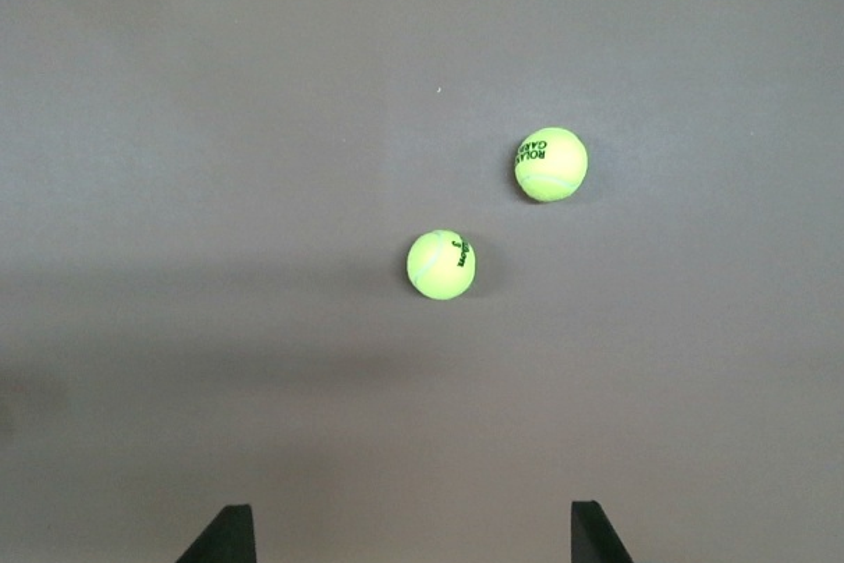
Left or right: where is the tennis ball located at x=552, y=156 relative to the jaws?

It's right for the tennis ball located at x=552, y=156.

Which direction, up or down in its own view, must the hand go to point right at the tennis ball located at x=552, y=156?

Up, toward the tennis ball located at x=552, y=156.

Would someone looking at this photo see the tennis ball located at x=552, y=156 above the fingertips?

Yes.

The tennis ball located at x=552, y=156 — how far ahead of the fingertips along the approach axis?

Roughly 13.4 in.

